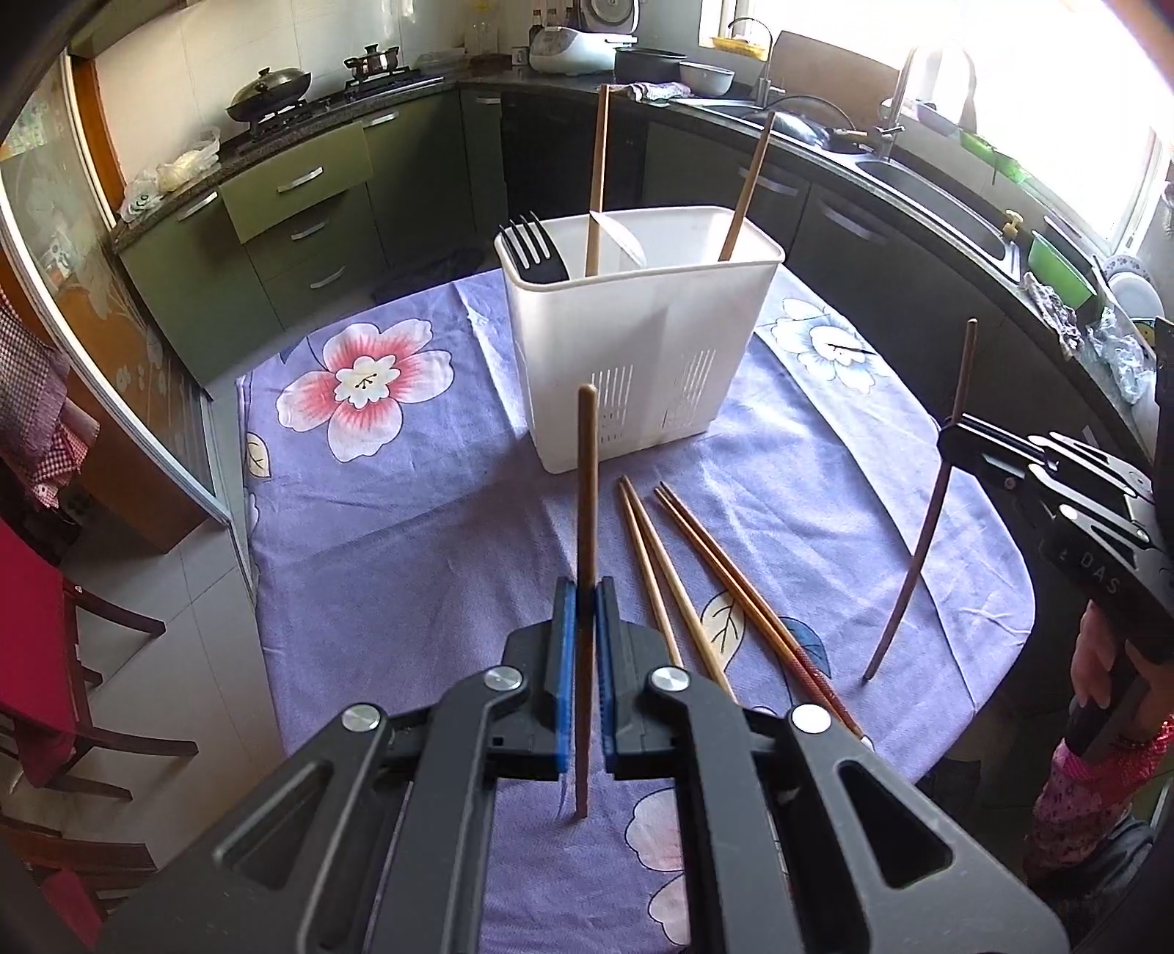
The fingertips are 14 cm off the table.
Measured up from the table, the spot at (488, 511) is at 0 cm.
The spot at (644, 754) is 19 cm above the table.
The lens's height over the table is 27 cm.
